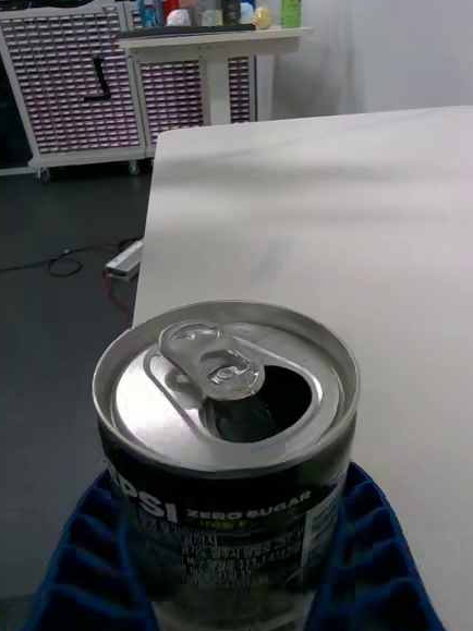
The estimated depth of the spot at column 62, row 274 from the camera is two hundred eight centimetres.
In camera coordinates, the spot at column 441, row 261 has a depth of thirty-three centimetres.
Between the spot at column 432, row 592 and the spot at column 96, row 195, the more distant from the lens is the spot at column 96, row 195.
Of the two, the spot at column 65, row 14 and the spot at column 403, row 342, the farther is the spot at column 65, row 14.
